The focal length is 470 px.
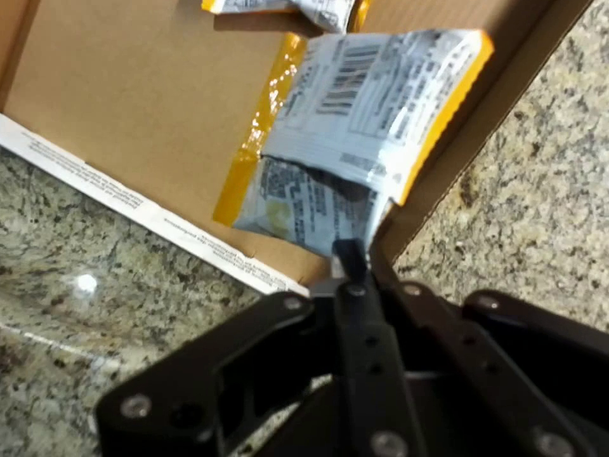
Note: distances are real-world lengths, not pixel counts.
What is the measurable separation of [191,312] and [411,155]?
0.935 ft

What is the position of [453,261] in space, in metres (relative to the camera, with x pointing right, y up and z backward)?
(0.122, -0.027, -0.391)

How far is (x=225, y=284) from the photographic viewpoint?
39.8 centimetres

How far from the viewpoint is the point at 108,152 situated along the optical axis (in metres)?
0.354

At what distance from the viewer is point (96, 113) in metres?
0.345

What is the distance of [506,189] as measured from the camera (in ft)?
1.216

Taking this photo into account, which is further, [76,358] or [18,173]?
[18,173]

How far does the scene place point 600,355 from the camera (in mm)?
104

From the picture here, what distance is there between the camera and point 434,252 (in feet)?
1.275

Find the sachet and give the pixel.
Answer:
(357, 108)

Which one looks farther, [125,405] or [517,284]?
[517,284]

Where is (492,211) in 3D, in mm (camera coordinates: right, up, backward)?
(148, 13, -377)

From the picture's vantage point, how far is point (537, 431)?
0.074 meters

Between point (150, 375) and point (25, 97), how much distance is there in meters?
0.333

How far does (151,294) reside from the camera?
38.7 centimetres

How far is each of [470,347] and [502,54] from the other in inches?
11.70

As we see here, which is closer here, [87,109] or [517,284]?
[87,109]

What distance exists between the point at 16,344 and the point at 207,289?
15.2 centimetres
